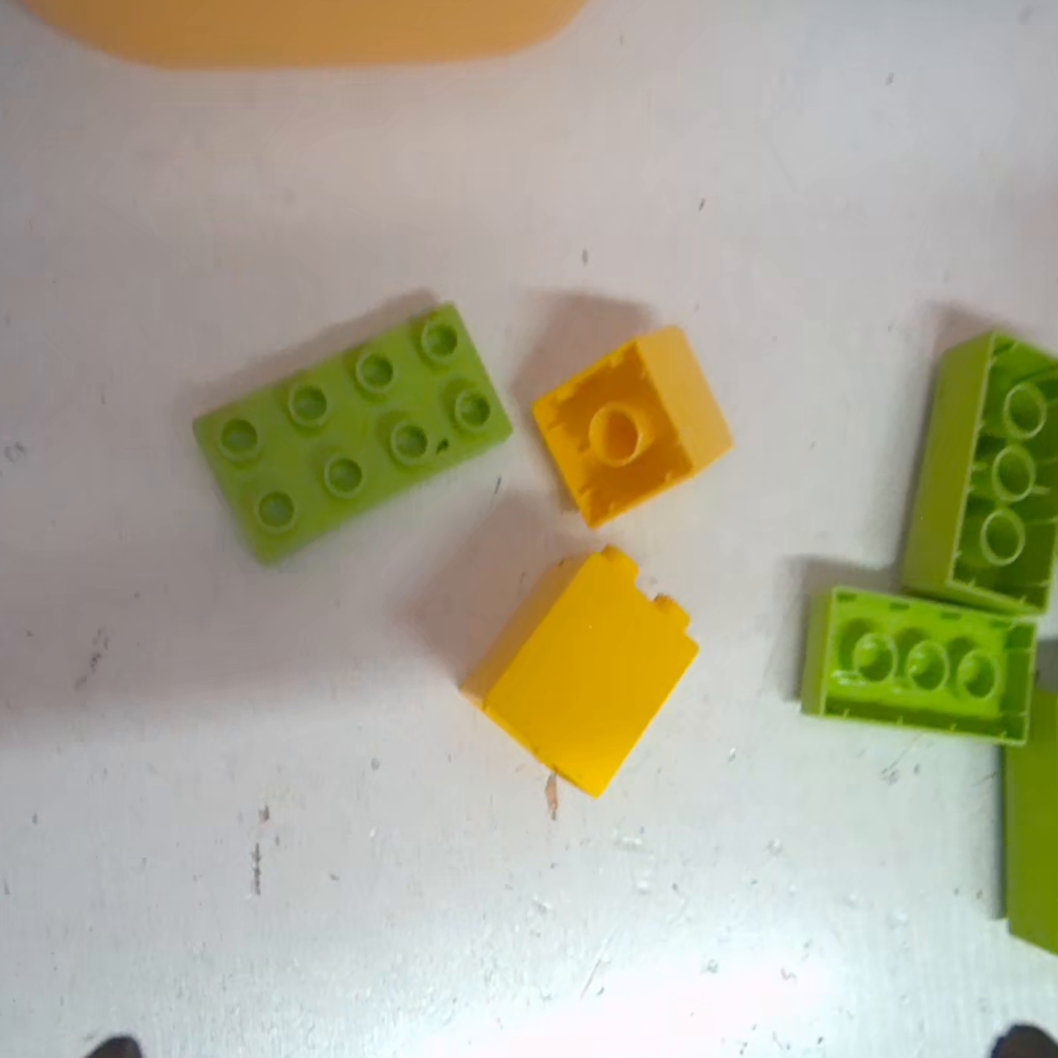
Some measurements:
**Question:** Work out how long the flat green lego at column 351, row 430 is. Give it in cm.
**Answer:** 6.4 cm

